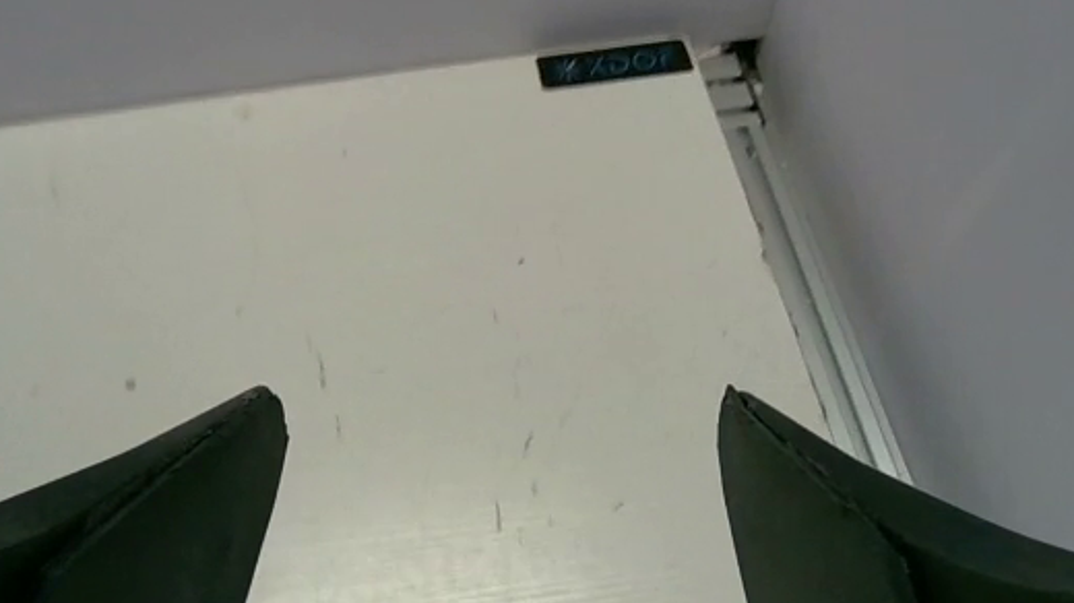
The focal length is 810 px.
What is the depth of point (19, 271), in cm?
50.8
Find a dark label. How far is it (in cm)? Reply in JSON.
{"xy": [649, 58], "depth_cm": 58.5}
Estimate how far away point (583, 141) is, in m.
0.550
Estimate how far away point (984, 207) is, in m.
0.383
